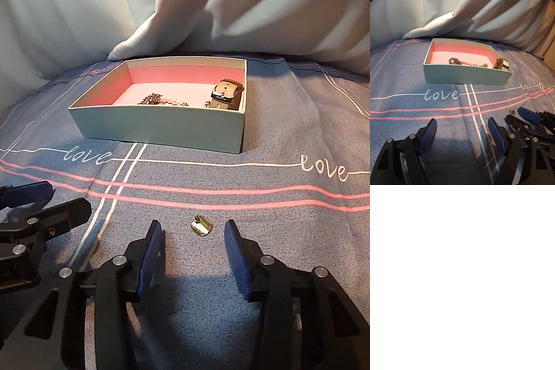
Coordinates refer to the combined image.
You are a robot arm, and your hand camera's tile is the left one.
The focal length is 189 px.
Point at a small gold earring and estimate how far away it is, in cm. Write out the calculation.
Location: (201, 226)
Endpoints: (192, 220), (210, 232)
Apparent size = √((210 − 192)² + (232 − 220)²) = 22 px
Actual size ≈ 1.5 cm
Depth = focal length × actual size ÷ apparent size = 189 × 1.5 ÷ 22 = 12.9 cm
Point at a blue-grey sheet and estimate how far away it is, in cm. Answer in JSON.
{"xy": [284, 192], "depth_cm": 13.4}
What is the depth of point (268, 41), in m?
0.279
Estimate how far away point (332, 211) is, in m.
0.118
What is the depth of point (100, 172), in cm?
17.4
